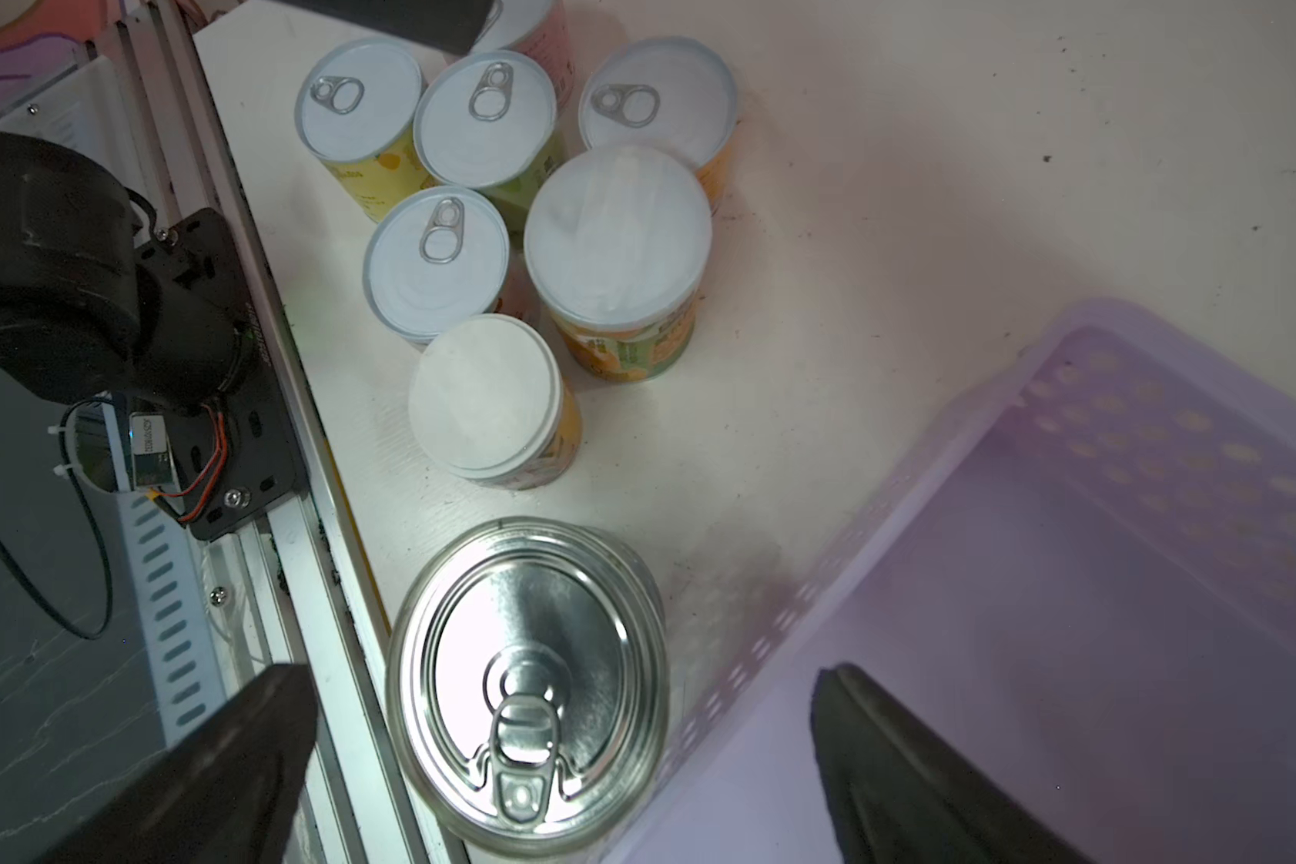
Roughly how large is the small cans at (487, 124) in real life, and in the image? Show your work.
Real size ≈ 7.5 cm
Edge pixels: (469, 187), (509, 51)
Apparent size = √((509 - 469)² + (187 - 51)²) = 142 px
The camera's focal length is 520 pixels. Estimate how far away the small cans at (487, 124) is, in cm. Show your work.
Distance = focal length × real size / apparent size = 520 × 7.5 / 142 = 27.5 cm
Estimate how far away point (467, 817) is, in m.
0.158
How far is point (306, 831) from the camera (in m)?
0.254
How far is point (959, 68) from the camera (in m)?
0.291
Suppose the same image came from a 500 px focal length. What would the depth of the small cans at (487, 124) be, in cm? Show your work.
Distance = focal length × real size / apparent size = 500 × 7.5 / 142 = 26.4 cm
